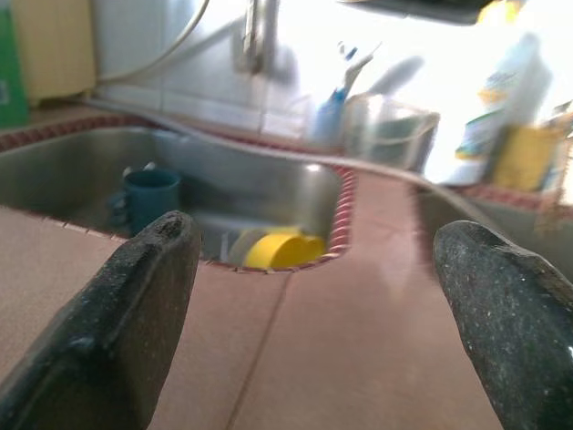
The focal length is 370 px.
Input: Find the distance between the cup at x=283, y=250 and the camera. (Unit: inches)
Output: 16.5
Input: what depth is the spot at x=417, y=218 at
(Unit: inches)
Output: 15.7
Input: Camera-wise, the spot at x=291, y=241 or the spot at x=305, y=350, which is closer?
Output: spot at x=305, y=350
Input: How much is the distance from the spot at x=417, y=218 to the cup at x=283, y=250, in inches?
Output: 6.0
